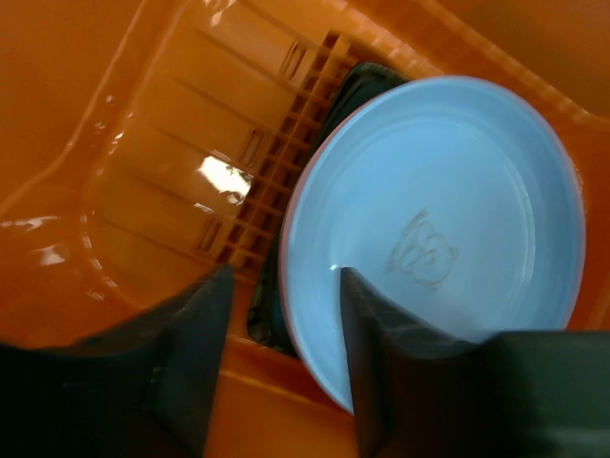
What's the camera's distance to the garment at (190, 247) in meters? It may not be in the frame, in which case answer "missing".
missing
Point to the blue plate, then give the depth in meters. It may not be in the frame, in which case answer "missing".
(448, 229), 0.23m
